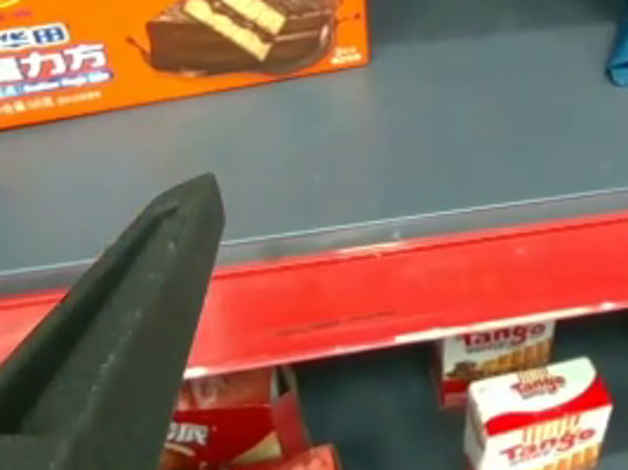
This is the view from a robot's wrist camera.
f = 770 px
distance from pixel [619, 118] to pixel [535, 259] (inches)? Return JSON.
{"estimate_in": 3.5}
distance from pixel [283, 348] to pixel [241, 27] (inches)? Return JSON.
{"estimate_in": 5.9}
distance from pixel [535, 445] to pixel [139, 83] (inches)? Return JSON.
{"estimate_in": 15.1}
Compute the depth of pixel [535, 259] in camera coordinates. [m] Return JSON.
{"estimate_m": 0.291}
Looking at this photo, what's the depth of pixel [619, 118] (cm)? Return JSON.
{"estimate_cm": 32.8}
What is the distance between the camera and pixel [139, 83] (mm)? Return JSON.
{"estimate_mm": 362}
